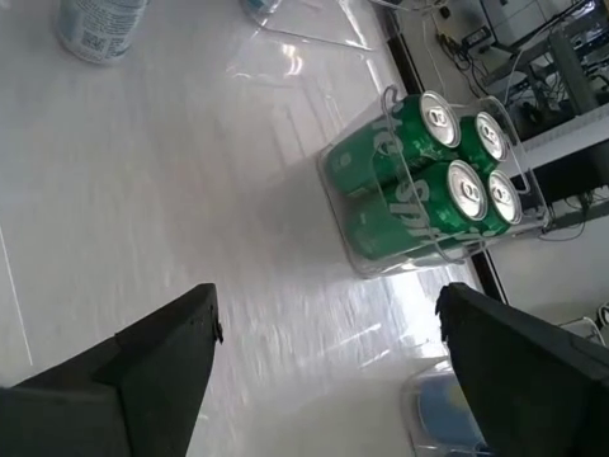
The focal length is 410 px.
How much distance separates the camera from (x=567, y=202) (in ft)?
9.163

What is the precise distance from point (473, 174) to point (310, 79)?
0.220 metres

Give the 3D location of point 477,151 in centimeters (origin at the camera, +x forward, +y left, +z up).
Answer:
(40.5, -16.8, 7.5)

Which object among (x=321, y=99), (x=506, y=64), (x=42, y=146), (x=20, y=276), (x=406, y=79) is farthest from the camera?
(x=506, y=64)

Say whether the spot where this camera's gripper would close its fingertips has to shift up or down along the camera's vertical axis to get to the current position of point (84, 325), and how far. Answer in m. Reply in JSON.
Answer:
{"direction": "down", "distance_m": 0.044}

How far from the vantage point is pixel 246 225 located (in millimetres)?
362

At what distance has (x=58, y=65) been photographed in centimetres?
30.2

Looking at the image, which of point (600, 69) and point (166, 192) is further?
point (600, 69)

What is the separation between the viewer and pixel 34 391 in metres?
0.042

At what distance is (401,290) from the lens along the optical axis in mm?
461

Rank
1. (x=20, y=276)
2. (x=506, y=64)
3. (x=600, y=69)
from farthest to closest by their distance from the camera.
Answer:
(x=506, y=64)
(x=600, y=69)
(x=20, y=276)

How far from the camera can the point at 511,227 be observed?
39.9 centimetres

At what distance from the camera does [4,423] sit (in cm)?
3.8

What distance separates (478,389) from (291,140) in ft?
1.203

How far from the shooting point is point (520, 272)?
258.1 centimetres

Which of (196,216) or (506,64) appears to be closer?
(196,216)

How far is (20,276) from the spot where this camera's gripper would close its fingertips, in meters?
0.229

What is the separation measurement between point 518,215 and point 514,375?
0.371 m

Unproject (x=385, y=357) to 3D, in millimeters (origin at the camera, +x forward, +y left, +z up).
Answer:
(414, -80, -129)

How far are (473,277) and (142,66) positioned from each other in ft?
1.540

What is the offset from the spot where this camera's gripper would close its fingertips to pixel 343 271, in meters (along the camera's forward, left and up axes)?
(0.307, -0.031, -0.024)

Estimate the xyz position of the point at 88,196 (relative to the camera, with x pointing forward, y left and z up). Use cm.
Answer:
(28.6, 15.3, 2.3)

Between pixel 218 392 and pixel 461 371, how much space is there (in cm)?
24.5

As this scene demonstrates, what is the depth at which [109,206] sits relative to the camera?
29.3cm

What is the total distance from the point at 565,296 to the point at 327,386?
10.144 ft

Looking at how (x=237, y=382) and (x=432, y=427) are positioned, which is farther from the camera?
(x=432, y=427)

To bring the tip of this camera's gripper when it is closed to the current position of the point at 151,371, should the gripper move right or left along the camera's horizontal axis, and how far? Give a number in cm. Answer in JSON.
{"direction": "left", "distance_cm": 3.3}
